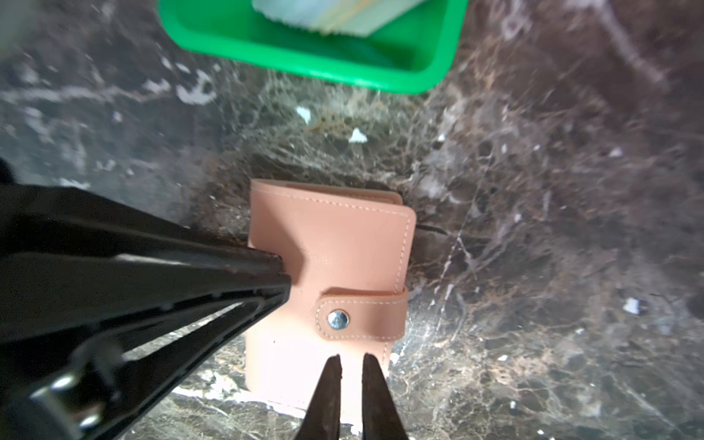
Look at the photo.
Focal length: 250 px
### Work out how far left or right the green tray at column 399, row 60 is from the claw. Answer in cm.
2.4 to the right

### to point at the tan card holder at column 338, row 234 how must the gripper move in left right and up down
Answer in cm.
0.3 to the left, then 3.5 up

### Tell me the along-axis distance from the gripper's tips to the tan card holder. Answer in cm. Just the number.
3.7

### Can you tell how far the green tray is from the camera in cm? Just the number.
11.0

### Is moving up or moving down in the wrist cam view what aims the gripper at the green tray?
up

